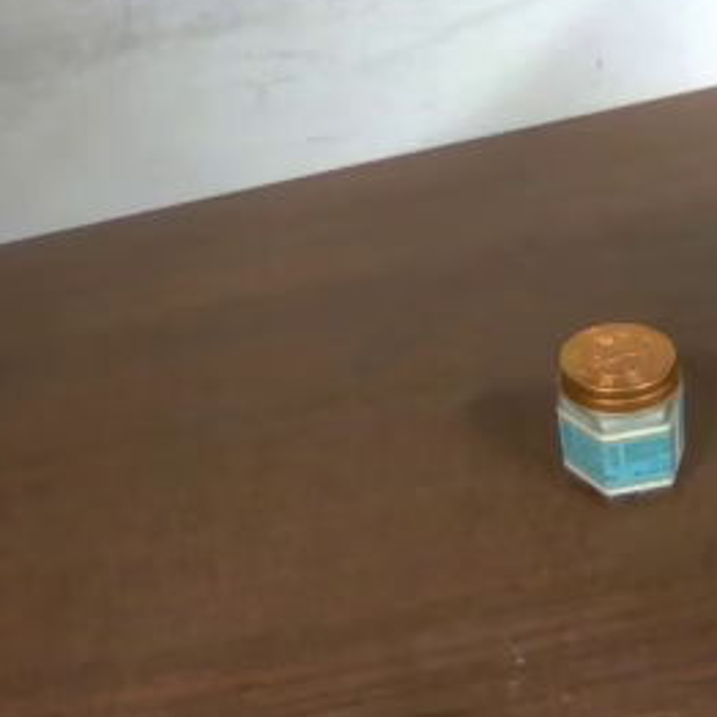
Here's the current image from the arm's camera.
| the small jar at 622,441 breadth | 4 centimeters |
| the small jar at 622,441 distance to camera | 30 centimeters |
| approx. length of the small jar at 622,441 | 6 centimeters |
